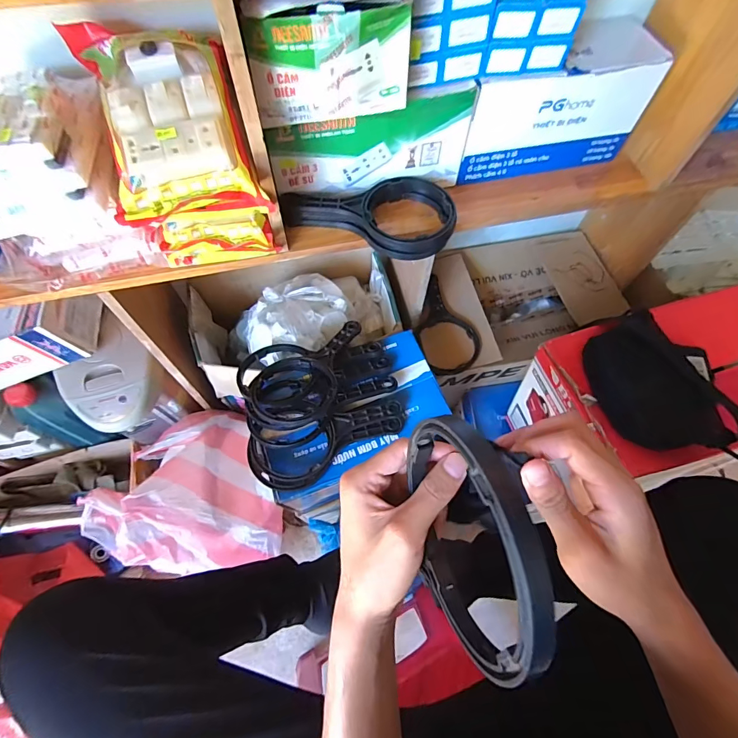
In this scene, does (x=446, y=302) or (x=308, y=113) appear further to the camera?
(x=446, y=302)

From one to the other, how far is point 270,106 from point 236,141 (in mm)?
53

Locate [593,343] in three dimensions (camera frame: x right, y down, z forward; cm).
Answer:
(33.7, -3.9, 59.5)

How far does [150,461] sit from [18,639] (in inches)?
22.85

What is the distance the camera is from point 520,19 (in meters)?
0.461

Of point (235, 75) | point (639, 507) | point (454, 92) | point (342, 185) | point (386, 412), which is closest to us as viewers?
point (639, 507)

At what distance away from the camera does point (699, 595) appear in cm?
48.5

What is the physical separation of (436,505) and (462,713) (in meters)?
0.483

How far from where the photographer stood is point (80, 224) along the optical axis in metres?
0.474

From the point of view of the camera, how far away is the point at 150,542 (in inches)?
27.59

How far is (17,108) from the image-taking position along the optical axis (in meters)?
0.416

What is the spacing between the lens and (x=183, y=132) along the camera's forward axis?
1.371 feet

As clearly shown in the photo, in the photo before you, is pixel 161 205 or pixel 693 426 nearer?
pixel 161 205

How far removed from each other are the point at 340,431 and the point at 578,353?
1.286 ft

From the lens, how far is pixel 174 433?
2.827 ft

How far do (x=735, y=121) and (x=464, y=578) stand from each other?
3.090 feet

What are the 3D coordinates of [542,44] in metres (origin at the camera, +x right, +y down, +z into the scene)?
(0.215, -0.403, 0.492)

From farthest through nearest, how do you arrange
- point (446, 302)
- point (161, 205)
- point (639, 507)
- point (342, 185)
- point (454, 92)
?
point (446, 302), point (342, 185), point (454, 92), point (161, 205), point (639, 507)

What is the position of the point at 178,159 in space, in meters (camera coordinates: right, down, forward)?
(-0.198, -0.218, 0.411)

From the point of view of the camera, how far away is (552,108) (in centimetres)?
55.6

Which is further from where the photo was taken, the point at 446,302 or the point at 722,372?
the point at 446,302

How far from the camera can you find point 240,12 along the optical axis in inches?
14.24

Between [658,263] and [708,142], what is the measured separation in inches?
13.21
